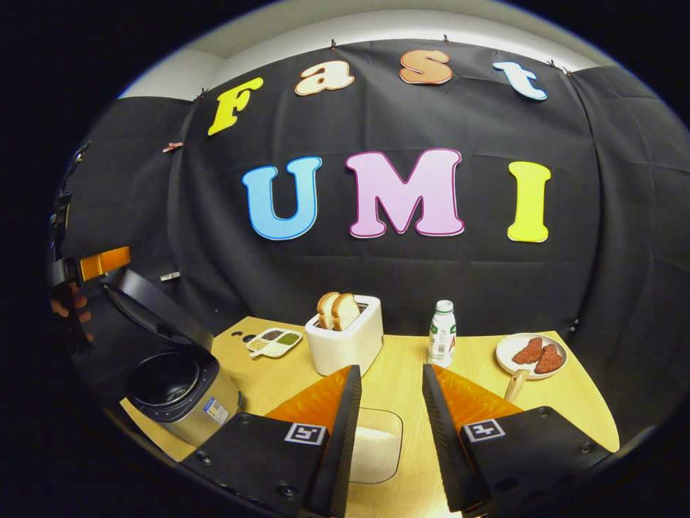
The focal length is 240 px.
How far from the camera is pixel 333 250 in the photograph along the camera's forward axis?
2.479ft

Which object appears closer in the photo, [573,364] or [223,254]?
[573,364]

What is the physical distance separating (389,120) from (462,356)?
2.747ft

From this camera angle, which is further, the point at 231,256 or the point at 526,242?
the point at 231,256

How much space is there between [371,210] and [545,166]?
64.1 centimetres

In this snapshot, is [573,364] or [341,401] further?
[573,364]

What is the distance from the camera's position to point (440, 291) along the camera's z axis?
68.7 centimetres

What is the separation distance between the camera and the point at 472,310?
0.665 meters

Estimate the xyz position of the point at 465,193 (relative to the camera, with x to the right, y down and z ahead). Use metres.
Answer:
(0.357, -0.234, 0.608)

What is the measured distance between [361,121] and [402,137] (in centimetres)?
15.6

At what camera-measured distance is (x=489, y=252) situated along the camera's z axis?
2.029 ft

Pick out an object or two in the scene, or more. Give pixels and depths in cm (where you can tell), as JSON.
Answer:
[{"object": "small bottle", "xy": [442, 333], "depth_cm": 43.9}, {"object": "white toaster", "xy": [346, 337], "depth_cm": 43.6}, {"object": "rice cooker", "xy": [175, 392]}, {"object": "light wooden handle", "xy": [514, 385], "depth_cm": 20.1}, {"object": "wooden table", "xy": [573, 403]}]

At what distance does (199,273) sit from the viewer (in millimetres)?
852

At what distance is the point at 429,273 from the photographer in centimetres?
68.6

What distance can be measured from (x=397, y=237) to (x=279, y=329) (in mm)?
516

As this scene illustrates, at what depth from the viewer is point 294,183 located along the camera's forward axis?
74.4cm

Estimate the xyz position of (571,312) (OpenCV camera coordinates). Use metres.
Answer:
(0.860, 0.238, 0.541)

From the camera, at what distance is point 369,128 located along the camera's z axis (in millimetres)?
646
